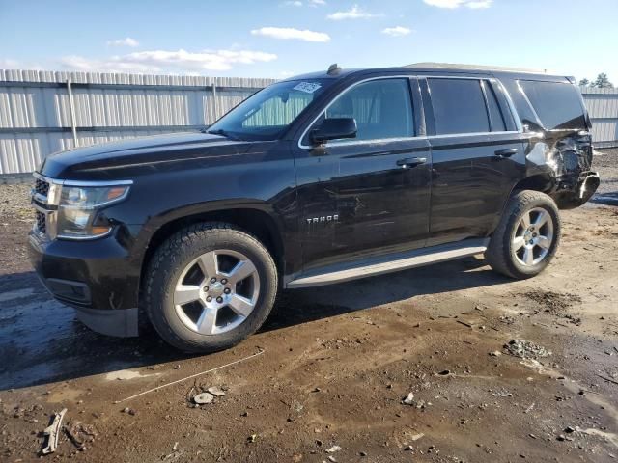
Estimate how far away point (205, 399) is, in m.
3.072
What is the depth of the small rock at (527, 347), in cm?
369.7
